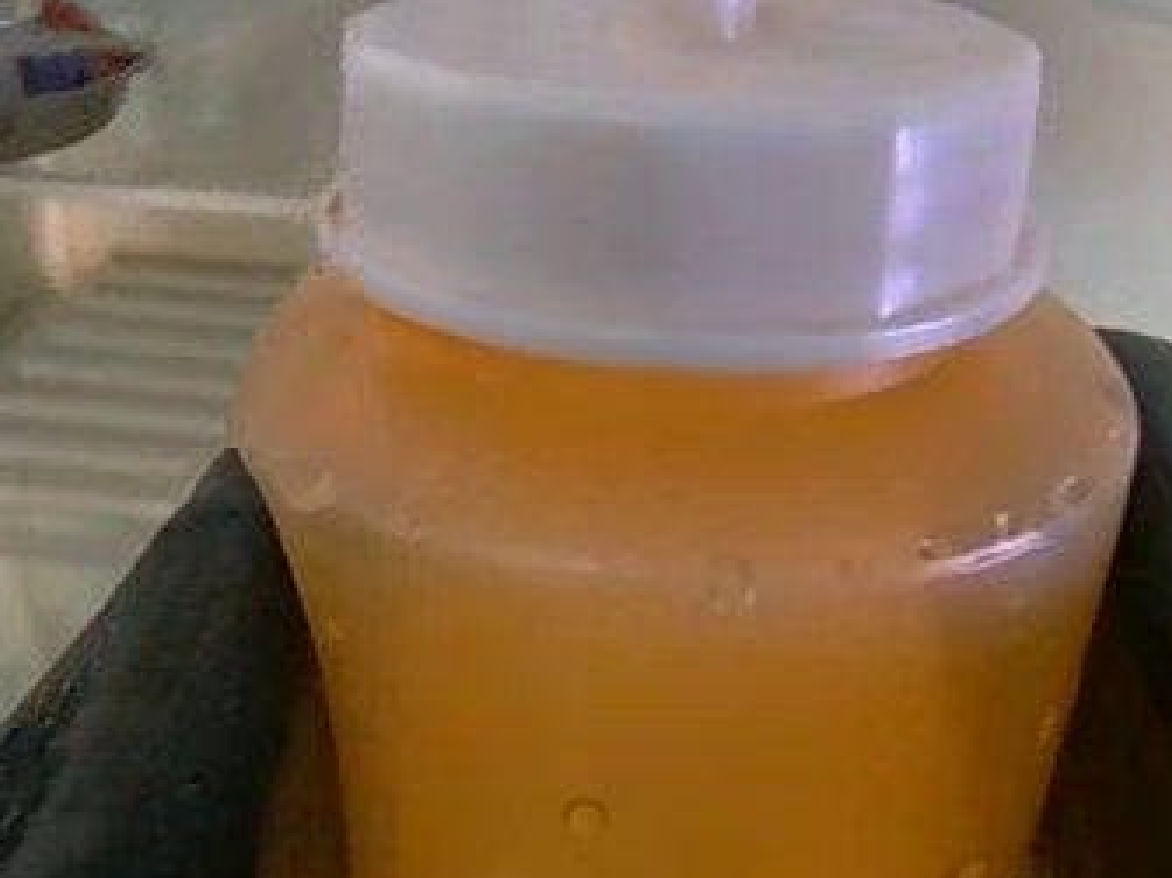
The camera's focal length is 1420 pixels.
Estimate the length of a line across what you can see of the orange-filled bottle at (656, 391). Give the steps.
Physical size ≈ 4.4 cm
Edge pixels: (243, 391), (1124, 391)
Size in pixels = 1124 - 243 = 881 px
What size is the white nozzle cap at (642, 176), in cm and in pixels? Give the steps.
Physical size ≈ 3.2 cm
Edge pixels: (341, 176), (1026, 176)
Size in pixels = 1026 - 341 = 685 px
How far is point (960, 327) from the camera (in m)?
0.065
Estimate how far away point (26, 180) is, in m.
0.549
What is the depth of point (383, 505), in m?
0.064
